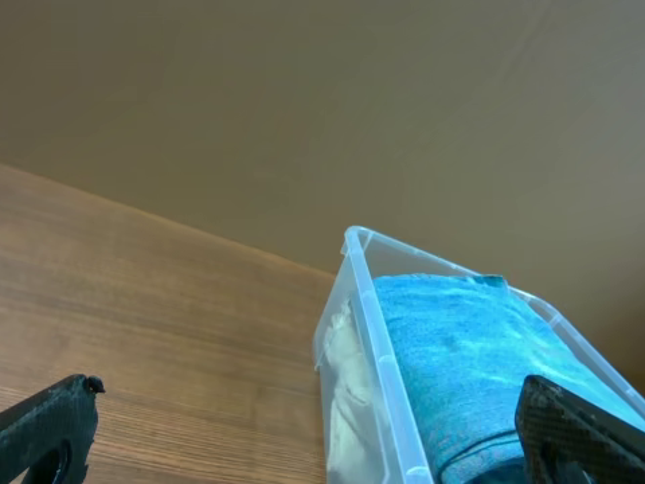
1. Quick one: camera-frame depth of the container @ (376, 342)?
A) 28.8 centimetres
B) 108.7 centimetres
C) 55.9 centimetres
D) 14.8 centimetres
A
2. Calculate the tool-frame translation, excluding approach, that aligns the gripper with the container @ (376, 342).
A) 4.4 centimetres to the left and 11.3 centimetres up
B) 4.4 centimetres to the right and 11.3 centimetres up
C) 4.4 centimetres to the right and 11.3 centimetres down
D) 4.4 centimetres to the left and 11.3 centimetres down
C
